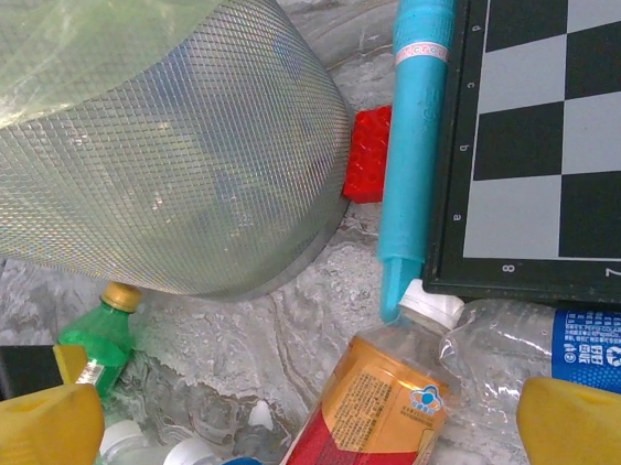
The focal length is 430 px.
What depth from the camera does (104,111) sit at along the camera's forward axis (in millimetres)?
166

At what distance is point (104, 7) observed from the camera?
14.6cm

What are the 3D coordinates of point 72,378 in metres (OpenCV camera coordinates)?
(-0.171, 0.105, 0.302)

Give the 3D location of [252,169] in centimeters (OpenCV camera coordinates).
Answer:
(-3.2, -3.4, 23.4)

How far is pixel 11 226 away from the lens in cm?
18.5

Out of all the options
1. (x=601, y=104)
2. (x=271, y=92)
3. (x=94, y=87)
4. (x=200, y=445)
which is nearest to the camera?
(x=94, y=87)

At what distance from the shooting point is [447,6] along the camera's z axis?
276 millimetres

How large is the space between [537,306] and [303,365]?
0.16 meters

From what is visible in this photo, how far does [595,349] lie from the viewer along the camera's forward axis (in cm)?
15.6

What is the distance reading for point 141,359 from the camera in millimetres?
381

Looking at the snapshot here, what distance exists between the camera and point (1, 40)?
0.421ft

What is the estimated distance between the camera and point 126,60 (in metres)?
0.16

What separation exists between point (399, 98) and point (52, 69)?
7.74 inches

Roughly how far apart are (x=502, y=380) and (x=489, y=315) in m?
0.03

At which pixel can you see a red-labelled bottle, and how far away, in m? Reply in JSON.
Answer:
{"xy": [376, 414], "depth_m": 0.191}

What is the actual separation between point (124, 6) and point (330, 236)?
0.638 ft

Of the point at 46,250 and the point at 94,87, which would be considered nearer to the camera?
the point at 94,87

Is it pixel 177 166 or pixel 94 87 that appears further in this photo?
pixel 177 166
